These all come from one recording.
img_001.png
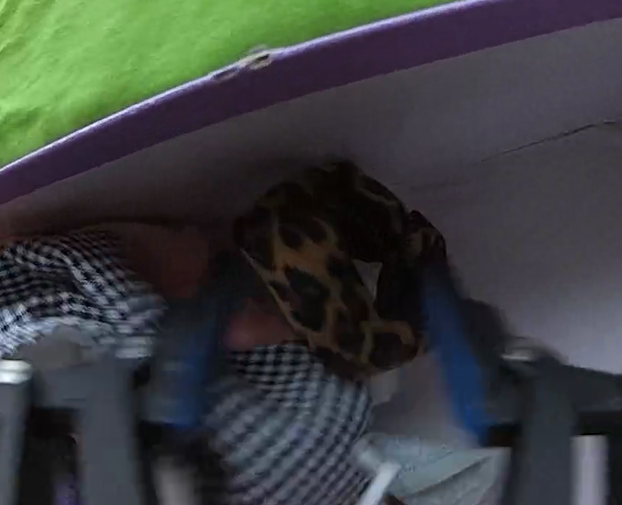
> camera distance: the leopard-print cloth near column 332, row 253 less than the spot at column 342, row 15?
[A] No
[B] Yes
A
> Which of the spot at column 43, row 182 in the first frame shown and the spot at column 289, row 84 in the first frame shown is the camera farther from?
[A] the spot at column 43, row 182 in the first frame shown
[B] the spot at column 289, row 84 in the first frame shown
A
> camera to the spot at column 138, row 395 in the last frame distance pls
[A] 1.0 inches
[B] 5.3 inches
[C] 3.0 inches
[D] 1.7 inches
C
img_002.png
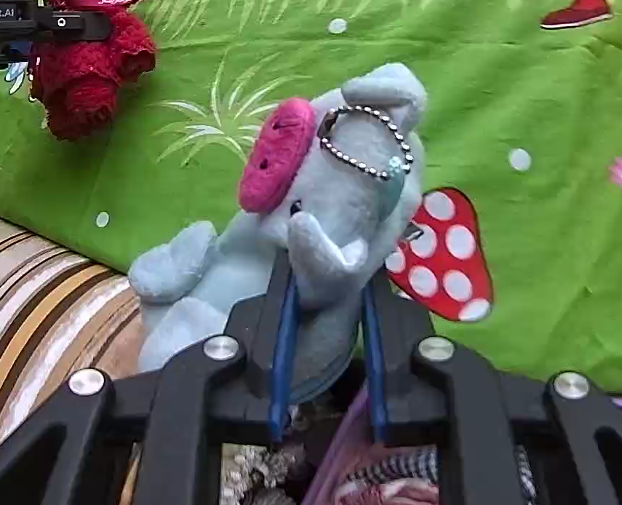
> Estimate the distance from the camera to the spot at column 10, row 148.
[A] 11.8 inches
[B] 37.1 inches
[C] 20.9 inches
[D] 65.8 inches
A
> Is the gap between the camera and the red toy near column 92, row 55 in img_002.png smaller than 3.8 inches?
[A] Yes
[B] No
B
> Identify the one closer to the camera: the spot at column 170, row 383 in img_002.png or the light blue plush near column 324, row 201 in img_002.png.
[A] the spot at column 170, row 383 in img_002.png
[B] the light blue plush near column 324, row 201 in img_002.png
A
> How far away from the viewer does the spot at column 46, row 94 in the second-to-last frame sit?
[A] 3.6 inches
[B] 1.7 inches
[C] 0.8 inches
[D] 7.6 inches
A
